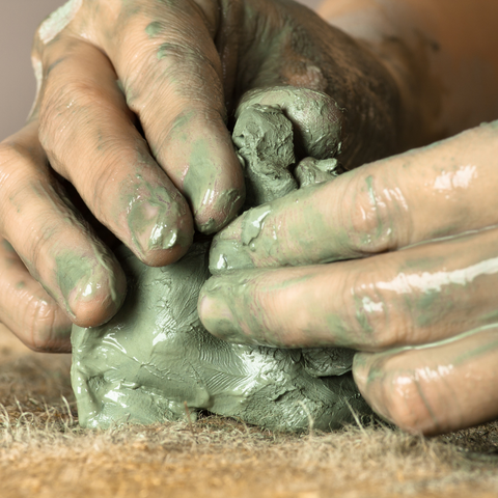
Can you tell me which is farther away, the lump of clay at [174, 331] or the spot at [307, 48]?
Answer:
The spot at [307, 48].
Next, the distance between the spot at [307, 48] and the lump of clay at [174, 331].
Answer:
109 mm.
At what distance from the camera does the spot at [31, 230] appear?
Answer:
203 mm.
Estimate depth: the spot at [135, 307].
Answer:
202 mm.
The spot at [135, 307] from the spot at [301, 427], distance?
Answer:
47 mm.
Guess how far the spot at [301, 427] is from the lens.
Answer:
196 mm.
